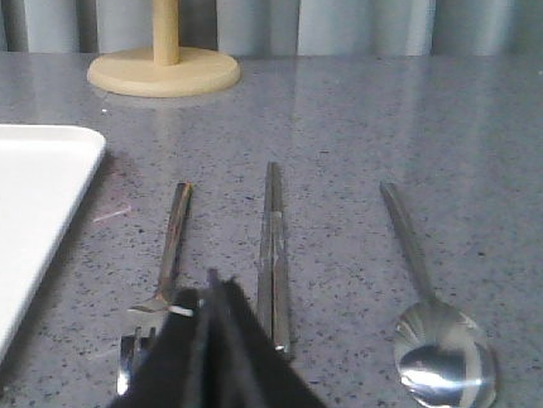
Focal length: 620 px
Prompt: In image pixel coordinates, with x growing rightward, does the spoon @ <433, 322> have a smaller x value than the fork @ <171, 250>?
Response: no

Prompt: Which direction should a lid resting on the spoon @ <433, 322> be shifted in the image to cover the fork @ <171, 250> instead, left or right?
Response: left

